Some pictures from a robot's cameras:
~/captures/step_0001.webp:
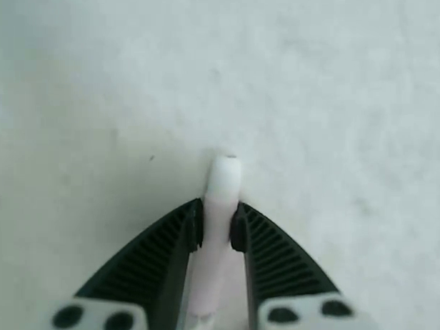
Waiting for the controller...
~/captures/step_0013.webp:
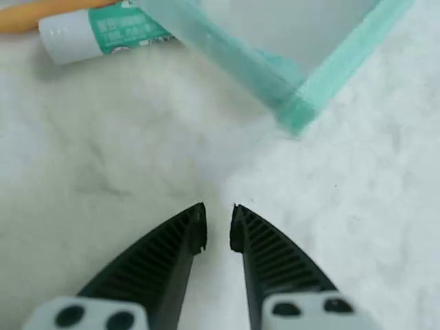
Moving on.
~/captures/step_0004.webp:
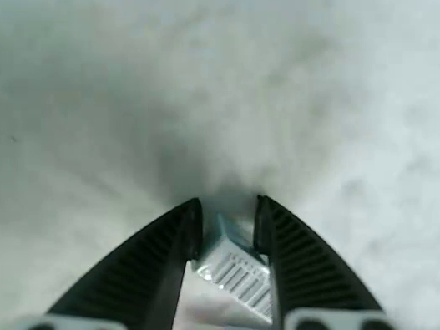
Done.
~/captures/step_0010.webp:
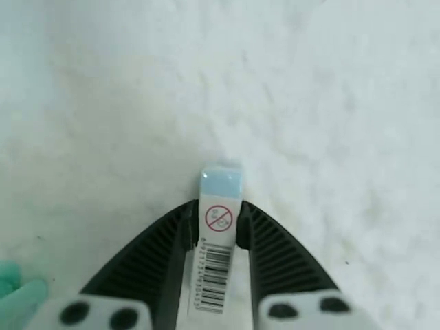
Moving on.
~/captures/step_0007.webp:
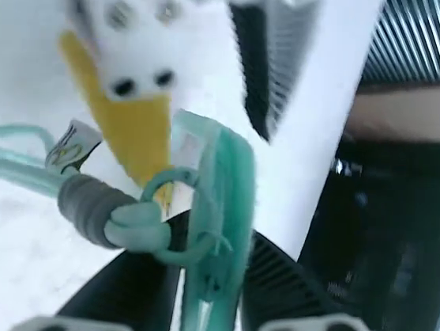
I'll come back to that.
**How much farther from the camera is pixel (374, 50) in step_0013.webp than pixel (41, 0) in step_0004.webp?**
3 centimeters.

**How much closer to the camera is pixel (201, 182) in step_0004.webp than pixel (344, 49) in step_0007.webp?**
38 centimeters.

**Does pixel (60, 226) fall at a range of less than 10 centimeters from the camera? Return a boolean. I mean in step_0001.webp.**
False

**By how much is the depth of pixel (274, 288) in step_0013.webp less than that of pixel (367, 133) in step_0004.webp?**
5 centimeters.

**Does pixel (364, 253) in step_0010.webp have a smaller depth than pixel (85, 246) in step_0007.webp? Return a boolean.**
True

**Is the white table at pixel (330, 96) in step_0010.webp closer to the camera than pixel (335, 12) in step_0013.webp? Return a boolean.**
True

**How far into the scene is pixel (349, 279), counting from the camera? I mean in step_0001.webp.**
About 15 centimeters.

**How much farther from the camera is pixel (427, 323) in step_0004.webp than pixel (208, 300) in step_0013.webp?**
3 centimeters.

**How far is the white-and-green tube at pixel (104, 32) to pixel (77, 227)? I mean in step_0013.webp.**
About 9 centimeters.

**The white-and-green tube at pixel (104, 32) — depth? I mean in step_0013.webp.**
About 14 centimeters.

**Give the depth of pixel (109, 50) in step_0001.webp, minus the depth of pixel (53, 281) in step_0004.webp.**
-3 centimeters.

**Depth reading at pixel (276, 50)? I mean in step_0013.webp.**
About 15 centimeters.

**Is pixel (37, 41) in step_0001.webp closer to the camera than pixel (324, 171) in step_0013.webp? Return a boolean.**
True

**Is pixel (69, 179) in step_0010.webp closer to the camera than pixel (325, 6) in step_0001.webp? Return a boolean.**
False

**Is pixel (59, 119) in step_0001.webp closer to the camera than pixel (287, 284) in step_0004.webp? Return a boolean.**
False

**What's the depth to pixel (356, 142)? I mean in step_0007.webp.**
About 144 centimeters.

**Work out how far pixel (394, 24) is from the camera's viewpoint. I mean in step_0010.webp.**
About 13 centimeters.

